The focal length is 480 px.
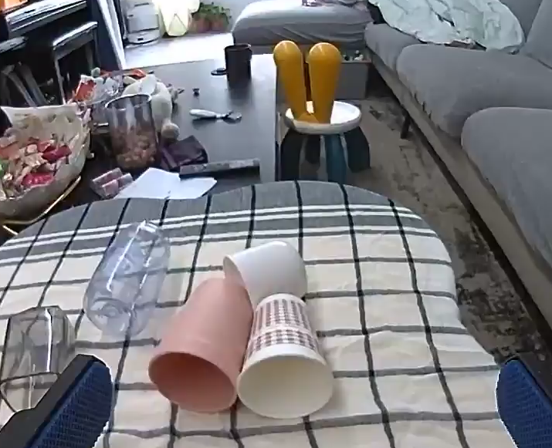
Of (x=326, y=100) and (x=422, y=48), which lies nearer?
(x=326, y=100)

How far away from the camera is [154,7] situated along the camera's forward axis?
14.376 feet

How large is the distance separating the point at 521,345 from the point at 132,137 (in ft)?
3.193

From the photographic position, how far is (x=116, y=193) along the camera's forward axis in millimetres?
868

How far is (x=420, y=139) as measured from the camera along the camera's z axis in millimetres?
1924

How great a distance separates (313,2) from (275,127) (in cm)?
190.1

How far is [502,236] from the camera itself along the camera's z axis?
1.047 metres

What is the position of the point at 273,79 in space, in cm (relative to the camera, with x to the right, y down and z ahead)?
(-1.0, -45.2, 144.9)

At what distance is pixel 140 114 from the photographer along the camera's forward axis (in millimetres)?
913

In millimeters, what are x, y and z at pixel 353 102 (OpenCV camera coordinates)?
(397, -624, 2373)

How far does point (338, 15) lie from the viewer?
2.385 metres

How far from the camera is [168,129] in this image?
3.423 feet

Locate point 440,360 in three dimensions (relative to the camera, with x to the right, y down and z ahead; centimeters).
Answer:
(14.4, 12.1, 39.2)

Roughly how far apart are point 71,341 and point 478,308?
0.975 metres

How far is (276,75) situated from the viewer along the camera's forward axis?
4.814 ft

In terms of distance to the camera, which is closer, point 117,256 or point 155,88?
point 117,256

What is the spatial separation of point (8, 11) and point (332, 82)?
184.8cm

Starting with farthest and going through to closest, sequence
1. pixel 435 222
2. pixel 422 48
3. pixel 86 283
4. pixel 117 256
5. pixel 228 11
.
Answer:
1. pixel 228 11
2. pixel 422 48
3. pixel 435 222
4. pixel 86 283
5. pixel 117 256

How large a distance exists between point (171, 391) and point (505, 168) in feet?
2.821

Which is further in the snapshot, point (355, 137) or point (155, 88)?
point (355, 137)

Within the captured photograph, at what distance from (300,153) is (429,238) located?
112.8 cm

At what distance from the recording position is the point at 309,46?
8.060 feet

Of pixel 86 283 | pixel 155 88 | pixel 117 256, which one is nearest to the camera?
pixel 117 256
